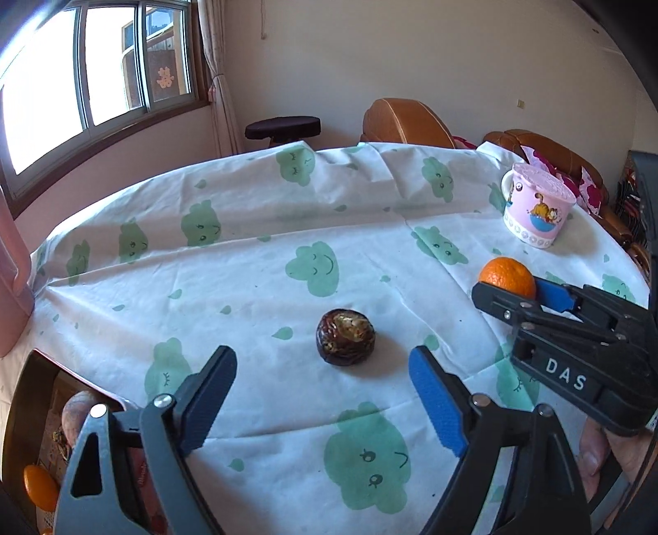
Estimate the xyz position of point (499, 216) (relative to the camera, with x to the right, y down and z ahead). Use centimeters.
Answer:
(24.9, -9.1, 28.1)

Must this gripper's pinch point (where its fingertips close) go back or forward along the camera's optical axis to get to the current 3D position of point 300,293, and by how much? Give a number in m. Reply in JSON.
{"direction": "forward", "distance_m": 0.061}

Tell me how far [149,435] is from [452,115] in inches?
103.68

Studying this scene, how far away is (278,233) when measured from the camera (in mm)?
248

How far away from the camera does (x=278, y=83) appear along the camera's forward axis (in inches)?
66.51

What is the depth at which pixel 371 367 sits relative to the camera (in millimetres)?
147

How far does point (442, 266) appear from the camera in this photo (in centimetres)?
20.6

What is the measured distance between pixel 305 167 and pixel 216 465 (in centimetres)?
27.9

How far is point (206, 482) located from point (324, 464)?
2.61 inches

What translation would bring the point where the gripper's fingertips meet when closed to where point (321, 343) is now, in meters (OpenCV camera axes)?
(0.000, 0.001, 0.014)

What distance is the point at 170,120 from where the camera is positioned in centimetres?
120.5

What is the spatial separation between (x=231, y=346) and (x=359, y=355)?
8.3 centimetres

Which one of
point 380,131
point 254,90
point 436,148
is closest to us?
point 436,148

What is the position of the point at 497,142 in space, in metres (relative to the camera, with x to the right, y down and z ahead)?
(1.573, -1.249, 1.587)

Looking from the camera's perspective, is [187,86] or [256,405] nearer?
[256,405]

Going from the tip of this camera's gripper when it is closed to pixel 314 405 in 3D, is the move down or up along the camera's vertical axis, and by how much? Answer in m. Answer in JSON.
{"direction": "down", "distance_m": 0.035}

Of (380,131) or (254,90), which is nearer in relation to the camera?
(380,131)

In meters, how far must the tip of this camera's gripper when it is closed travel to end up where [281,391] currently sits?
0.038

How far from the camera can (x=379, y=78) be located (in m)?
1.608

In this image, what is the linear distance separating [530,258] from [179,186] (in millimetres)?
414

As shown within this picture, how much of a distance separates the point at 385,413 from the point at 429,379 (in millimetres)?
50

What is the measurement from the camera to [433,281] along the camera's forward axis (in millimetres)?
194

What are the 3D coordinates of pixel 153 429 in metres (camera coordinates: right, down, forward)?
(-0.049, 0.043, 0.052)

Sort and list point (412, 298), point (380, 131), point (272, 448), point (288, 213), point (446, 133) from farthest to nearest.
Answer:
point (380, 131) > point (446, 133) > point (288, 213) > point (412, 298) > point (272, 448)

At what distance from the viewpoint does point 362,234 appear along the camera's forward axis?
9.60 inches

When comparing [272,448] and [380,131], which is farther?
[380,131]

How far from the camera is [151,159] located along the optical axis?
3.748 feet
